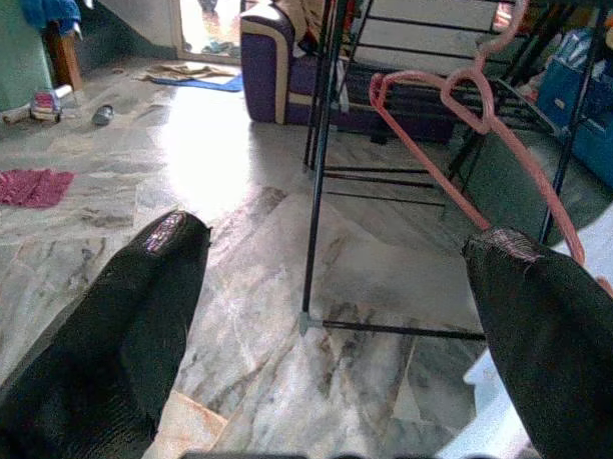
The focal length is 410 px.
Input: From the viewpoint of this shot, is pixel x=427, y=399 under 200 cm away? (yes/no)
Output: yes
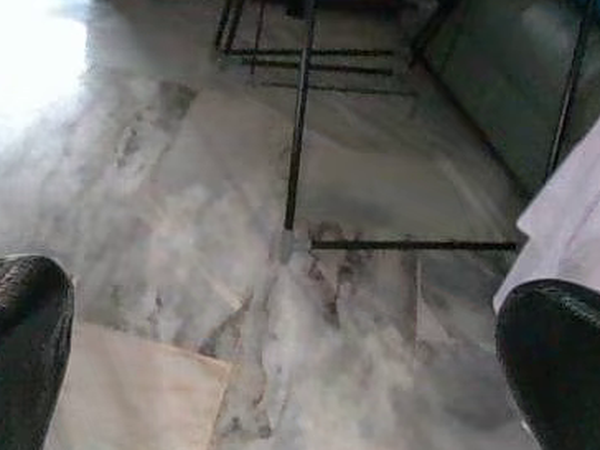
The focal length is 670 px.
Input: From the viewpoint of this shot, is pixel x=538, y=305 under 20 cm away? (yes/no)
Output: yes
